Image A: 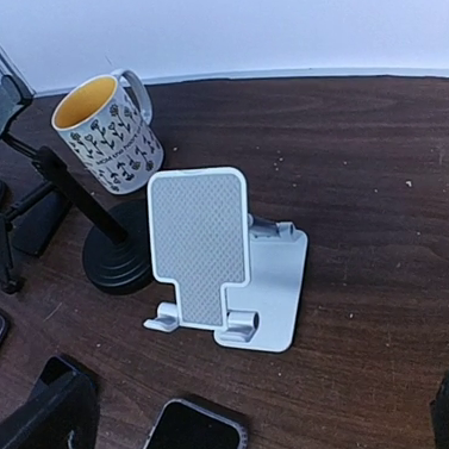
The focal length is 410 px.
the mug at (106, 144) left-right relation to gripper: left
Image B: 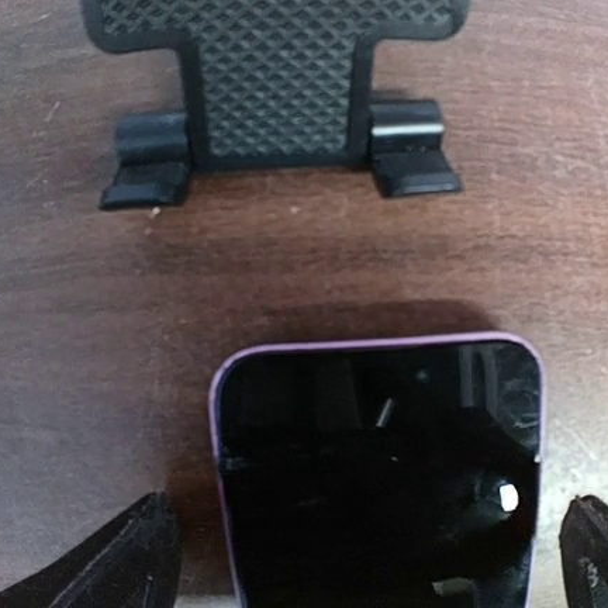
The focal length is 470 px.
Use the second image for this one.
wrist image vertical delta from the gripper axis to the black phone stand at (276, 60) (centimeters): up by 9.1
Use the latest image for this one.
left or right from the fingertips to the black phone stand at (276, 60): left
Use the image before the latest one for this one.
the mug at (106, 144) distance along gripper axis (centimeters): 32.1
